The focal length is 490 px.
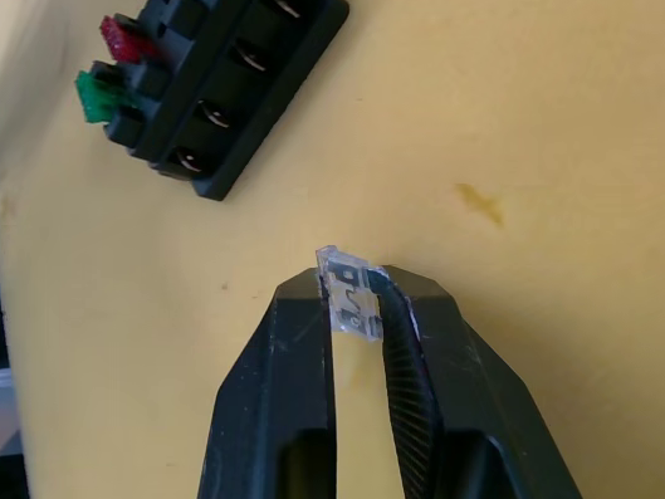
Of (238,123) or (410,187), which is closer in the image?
(410,187)

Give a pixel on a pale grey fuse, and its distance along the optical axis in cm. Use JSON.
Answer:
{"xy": [353, 299], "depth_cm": 10.1}

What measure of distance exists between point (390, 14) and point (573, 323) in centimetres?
7.8

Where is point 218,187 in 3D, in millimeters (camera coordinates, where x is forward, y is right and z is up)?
(141, -33, 18)

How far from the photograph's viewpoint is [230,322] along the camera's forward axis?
0.440ft

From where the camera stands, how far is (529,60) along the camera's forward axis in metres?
0.090

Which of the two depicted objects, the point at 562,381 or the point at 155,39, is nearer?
the point at 562,381

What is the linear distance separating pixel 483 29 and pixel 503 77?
0.038ft

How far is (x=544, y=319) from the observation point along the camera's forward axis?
8.3 cm

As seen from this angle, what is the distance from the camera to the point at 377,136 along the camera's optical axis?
110 mm

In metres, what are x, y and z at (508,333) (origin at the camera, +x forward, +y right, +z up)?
(0.086, 0.030, -0.014)

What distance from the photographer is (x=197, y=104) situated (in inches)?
4.92

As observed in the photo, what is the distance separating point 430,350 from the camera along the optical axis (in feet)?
0.233

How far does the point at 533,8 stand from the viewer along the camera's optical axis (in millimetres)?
90

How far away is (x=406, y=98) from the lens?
0.107m

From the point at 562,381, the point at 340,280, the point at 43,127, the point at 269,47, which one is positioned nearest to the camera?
the point at 562,381

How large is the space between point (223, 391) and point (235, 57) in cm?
8.7
